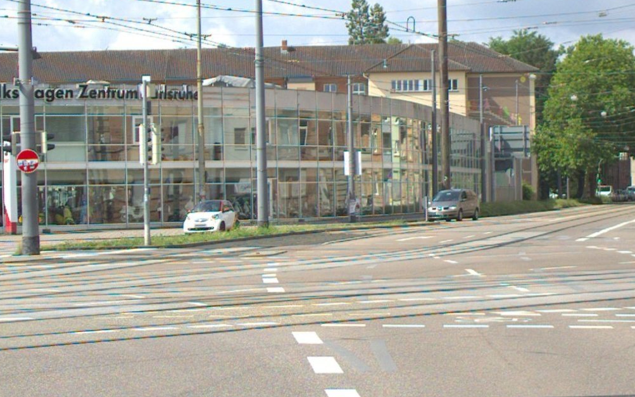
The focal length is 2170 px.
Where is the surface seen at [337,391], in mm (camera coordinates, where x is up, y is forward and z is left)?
(-1558, 17649, -159)

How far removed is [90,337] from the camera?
2277 centimetres

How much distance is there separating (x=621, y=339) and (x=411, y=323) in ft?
9.76

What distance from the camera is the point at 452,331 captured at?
23811mm

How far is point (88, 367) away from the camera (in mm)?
19597

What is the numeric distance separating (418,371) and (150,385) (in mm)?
2644

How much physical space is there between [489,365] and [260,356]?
85.4 inches

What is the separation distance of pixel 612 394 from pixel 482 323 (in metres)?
7.43

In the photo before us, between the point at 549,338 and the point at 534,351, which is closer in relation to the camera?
the point at 534,351

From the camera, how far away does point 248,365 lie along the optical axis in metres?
19.9

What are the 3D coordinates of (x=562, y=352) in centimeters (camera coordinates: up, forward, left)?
(-150, 2135, -240)

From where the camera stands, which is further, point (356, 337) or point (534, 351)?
point (356, 337)

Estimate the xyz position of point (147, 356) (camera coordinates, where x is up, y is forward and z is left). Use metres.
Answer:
(-1.49, 20.43, 1.60)

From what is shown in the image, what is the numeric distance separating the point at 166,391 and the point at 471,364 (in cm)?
373

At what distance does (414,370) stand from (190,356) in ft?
7.36

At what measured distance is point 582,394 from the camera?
692 inches

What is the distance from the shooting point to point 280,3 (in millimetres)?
77671

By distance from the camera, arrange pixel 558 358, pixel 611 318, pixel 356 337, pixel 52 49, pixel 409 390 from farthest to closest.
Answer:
pixel 52 49
pixel 611 318
pixel 356 337
pixel 558 358
pixel 409 390

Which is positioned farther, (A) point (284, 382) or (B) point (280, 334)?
(B) point (280, 334)

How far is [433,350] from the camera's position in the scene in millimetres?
21438

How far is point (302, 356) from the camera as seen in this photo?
67.2 ft

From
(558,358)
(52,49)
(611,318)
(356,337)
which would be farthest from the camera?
(52,49)

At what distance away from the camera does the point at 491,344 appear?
72.8 ft
